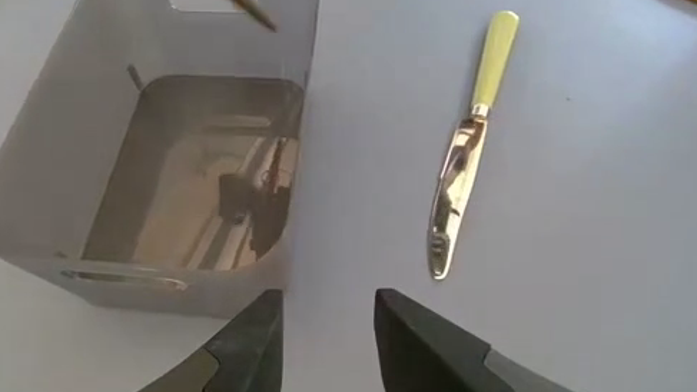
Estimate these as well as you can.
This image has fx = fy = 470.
If every pixel's x were replaced by width minus x, which side would the grey tub at x=152, y=179 land on, right or left?
(A) right (B) left
Answer:
(A)
If a spotlight crossed the photo starting at the right edge, would it light the grey tub at x=152, y=179 after or before lighting the centre?
(A) after (B) before
Answer:
(A)
